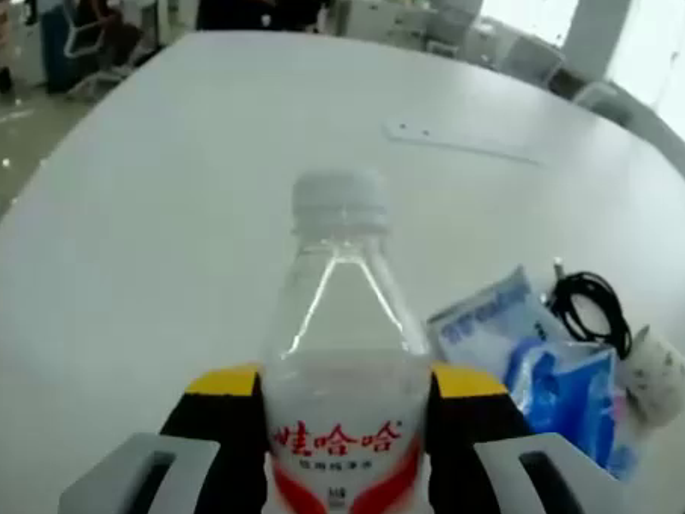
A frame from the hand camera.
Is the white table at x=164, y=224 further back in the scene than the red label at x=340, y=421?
yes
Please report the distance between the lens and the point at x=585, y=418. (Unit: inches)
5.1 in
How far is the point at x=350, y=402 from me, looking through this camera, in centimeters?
7.7 cm
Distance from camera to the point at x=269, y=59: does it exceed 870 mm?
no
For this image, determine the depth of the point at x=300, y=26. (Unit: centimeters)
198.2 cm
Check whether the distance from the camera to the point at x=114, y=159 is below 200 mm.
no
